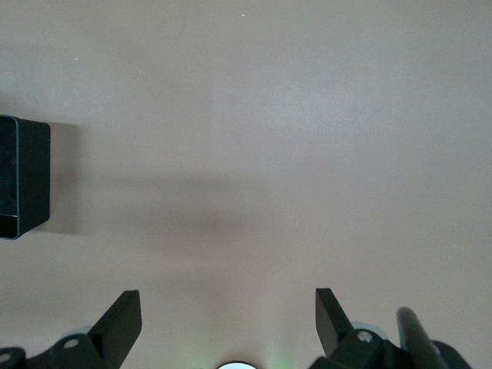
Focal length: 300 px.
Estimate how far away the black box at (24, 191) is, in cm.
59.5
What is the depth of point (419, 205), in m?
0.640
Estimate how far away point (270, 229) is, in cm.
66.1
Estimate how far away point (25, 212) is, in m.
0.586
